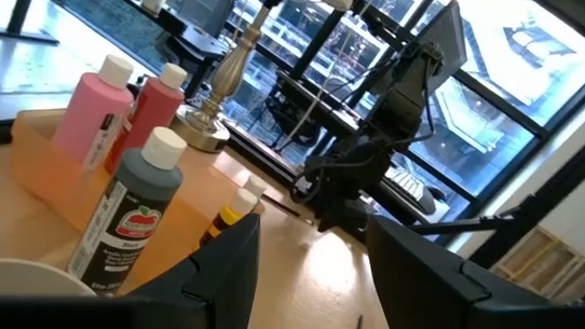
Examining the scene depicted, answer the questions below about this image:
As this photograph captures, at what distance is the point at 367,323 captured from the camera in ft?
1.749

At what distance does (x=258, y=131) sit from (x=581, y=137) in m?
2.817

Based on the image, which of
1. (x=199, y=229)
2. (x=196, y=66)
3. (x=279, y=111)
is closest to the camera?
(x=199, y=229)

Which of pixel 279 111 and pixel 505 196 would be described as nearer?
pixel 279 111

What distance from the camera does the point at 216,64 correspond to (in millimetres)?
2305

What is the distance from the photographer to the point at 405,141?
22.21 inches

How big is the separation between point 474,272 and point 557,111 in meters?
4.011

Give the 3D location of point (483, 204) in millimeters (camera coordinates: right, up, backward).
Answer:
(1899, -399, -3528)

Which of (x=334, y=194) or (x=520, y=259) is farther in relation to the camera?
(x=520, y=259)

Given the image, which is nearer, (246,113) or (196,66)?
(196,66)

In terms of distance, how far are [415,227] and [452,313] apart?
771 mm

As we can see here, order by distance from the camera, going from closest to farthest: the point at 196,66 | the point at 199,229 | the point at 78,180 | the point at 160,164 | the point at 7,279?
the point at 7,279 < the point at 160,164 < the point at 78,180 < the point at 199,229 < the point at 196,66

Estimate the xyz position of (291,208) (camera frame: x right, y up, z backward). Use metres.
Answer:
(-0.002, -0.092, -0.725)

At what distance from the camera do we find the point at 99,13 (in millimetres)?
3495

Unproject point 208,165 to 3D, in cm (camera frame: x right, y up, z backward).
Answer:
(-15.8, -0.2, -65.4)

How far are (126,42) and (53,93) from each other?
4.981 feet

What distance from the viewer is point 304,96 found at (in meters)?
1.284

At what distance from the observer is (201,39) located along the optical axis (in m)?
2.250

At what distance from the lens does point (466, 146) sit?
3488mm

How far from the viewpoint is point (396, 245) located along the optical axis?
84mm

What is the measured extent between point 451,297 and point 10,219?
38.1 cm

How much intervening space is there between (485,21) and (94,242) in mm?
3803

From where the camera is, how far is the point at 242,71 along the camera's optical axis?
68.3cm
